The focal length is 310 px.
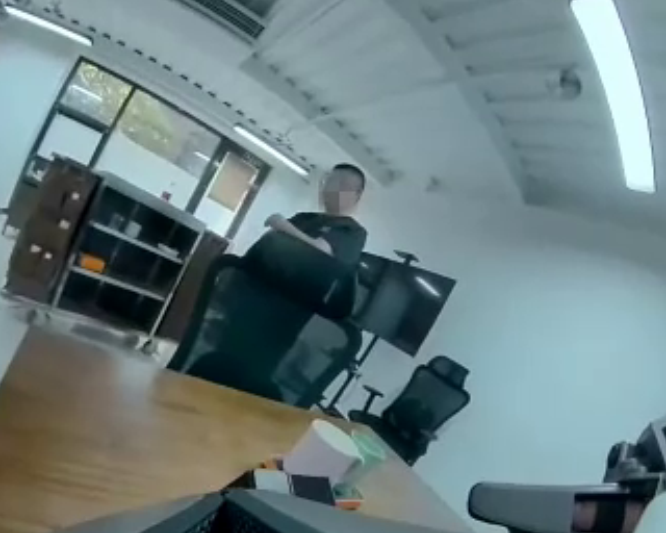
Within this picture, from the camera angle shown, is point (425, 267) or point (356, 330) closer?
point (356, 330)

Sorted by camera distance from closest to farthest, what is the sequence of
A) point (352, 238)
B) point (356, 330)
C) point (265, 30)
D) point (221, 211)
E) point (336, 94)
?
1. point (356, 330)
2. point (352, 238)
3. point (265, 30)
4. point (336, 94)
5. point (221, 211)

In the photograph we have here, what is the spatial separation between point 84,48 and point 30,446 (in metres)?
5.06

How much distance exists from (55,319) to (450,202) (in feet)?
11.89

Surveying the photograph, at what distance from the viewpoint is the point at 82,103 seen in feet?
10.36

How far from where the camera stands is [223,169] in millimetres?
4434

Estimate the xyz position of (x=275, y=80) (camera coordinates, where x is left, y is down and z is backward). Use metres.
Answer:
(0.470, -1.930, -3.088)

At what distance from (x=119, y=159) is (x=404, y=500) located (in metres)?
4.72

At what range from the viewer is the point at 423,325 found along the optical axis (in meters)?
2.52

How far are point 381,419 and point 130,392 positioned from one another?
7.542 ft

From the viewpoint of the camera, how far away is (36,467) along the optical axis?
16.1 centimetres

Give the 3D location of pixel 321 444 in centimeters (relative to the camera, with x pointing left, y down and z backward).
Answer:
(0.3, 24.0, -39.6)

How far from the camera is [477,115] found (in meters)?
2.19

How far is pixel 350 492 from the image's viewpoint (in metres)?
0.46

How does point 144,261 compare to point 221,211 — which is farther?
point 221,211

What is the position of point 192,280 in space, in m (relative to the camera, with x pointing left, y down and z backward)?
(0.909, 0.072, -1.931)

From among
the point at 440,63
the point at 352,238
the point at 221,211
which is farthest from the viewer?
the point at 221,211

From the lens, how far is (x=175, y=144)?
13.254 ft

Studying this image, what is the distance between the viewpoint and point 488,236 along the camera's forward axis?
2877 millimetres

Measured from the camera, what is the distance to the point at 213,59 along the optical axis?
314.7 cm

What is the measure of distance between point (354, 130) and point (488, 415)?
9.722 feet

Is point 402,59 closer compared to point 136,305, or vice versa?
point 136,305

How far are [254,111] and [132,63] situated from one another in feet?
5.82
